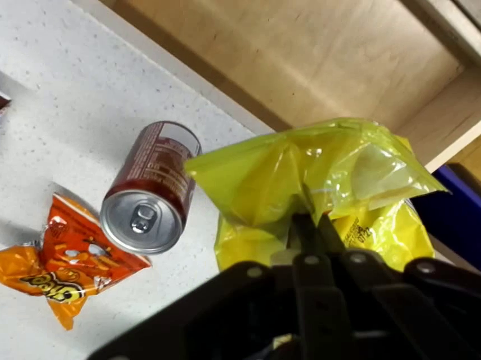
Input: What would you say the width of the can near x=151, y=192 is? No need to be exact.
Output: Approximately 52 mm.
Input: Which has the lower depth value, the can near x=151, y=192 or the yellow bag near x=311, y=171?
Output: The closer one is the yellow bag.
